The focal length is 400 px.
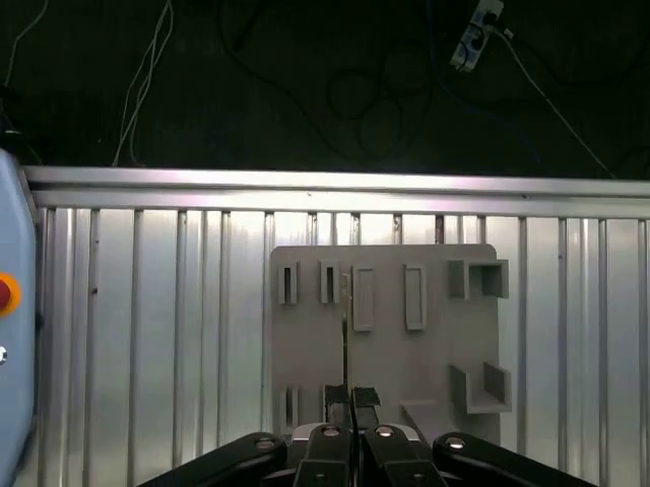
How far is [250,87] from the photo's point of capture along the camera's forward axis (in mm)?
1213

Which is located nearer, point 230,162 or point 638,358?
point 638,358

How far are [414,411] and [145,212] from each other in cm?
29.8

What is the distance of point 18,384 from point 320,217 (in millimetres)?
287

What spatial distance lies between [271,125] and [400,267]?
0.957m

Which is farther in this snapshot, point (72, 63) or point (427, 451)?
point (72, 63)

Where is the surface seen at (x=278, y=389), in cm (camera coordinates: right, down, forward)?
(-4.0, 12.5, 35.8)

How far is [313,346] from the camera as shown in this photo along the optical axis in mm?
362

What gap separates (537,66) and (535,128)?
0.198m

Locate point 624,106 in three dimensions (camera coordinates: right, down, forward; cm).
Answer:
(94.9, -45.3, 125.4)

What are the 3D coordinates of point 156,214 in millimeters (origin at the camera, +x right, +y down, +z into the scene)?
(-153, -32, 368)

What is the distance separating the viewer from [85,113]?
119.6cm

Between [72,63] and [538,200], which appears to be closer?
[538,200]

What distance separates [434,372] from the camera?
364 millimetres

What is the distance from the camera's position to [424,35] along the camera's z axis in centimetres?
123.6

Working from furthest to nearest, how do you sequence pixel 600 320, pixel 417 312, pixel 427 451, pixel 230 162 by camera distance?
pixel 230 162 > pixel 600 320 > pixel 417 312 > pixel 427 451

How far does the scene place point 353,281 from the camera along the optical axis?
0.355 metres

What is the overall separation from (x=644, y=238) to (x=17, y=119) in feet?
4.962

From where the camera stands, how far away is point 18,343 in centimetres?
32.7

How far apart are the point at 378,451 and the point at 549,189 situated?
1.185 feet

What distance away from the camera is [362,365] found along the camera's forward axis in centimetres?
36.3

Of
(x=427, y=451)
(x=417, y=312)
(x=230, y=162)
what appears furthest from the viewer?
(x=230, y=162)

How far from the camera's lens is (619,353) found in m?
0.379
